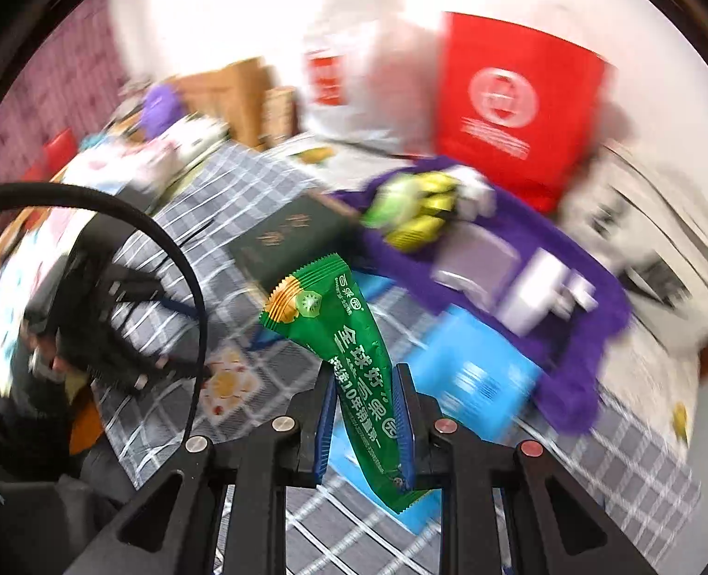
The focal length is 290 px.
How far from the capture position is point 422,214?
290mm

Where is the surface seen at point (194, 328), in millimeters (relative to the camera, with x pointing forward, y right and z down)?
(272, -172, 42)

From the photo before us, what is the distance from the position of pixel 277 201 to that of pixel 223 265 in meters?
0.126

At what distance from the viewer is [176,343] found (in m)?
0.262

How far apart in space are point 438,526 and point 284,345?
8.51 inches

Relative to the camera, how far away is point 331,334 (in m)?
0.116

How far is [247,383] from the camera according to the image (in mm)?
241

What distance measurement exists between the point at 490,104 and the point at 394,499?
44.6 cm

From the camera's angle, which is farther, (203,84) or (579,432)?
(203,84)

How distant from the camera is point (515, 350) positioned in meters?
0.194

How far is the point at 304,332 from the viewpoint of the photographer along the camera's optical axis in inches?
4.48

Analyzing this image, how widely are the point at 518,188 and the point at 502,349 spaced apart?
0.281m

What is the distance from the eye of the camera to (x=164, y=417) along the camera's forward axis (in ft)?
0.712

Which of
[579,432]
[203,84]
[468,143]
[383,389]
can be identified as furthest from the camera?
[203,84]

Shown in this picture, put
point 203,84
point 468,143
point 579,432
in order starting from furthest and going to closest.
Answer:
point 203,84, point 468,143, point 579,432

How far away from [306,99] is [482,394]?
551 millimetres

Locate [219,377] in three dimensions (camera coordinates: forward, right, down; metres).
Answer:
(0.246, -0.132, 0.086)

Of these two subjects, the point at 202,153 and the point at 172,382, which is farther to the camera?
the point at 202,153

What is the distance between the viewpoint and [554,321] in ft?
0.846

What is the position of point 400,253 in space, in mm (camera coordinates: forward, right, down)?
(277, 45, -33)

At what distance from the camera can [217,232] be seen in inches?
14.43

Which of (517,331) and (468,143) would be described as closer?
(517,331)

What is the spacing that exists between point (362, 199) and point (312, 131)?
30.7cm
